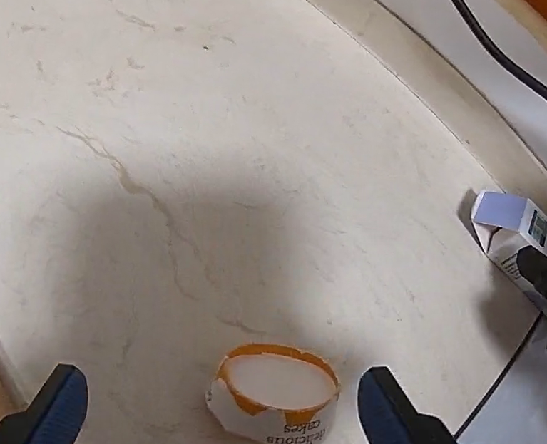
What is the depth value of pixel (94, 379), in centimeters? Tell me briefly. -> Pixel (94, 379) sits 16.4cm from the camera.
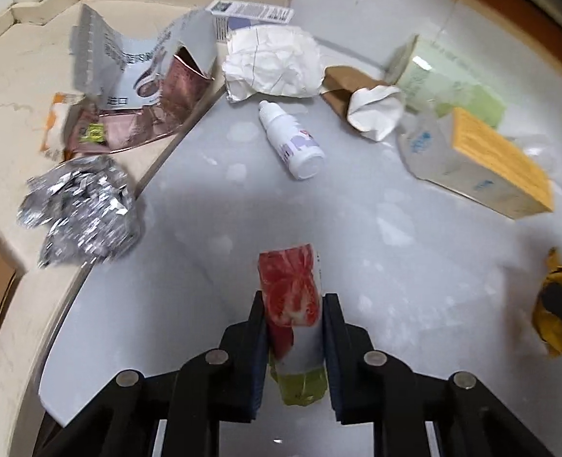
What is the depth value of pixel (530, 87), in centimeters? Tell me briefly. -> Pixel (530, 87) sits 18.3cm from the camera.
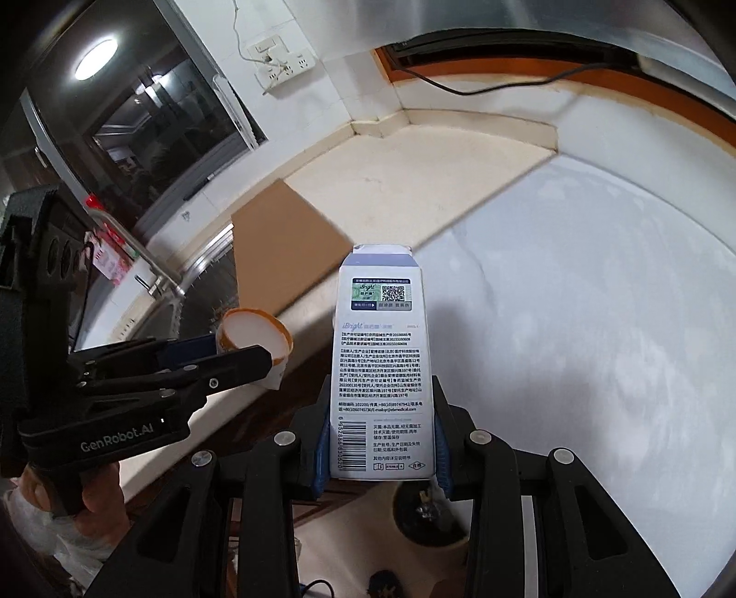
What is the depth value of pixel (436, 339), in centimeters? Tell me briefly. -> Pixel (436, 339) sits 21.2cm from the camera.
